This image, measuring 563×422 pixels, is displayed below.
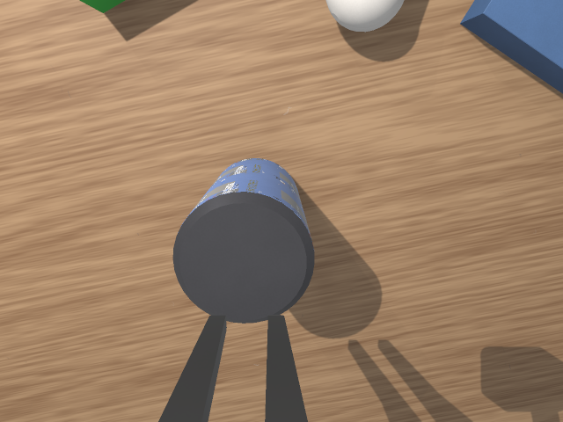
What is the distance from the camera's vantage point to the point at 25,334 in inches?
12.41

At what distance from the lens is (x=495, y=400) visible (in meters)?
0.343

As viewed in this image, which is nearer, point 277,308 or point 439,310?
point 277,308

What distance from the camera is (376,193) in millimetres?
288

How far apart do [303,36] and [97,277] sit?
244 millimetres

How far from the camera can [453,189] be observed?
0.288 metres

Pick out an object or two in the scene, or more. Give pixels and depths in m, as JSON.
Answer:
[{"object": "can", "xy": [245, 244], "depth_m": 0.167}]

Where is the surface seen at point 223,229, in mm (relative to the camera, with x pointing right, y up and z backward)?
(-26, -8, -165)

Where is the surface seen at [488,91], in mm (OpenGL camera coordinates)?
(150, 86, -269)

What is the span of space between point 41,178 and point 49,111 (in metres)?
0.050

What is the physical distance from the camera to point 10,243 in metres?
0.293

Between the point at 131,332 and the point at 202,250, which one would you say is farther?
the point at 131,332

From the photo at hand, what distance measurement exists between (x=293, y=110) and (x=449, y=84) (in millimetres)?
114

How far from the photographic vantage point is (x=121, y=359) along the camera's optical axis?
323mm

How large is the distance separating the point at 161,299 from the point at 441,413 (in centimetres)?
27.6

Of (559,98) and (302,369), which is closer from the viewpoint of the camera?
(559,98)

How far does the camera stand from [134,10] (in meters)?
0.251

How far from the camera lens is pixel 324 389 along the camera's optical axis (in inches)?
13.23
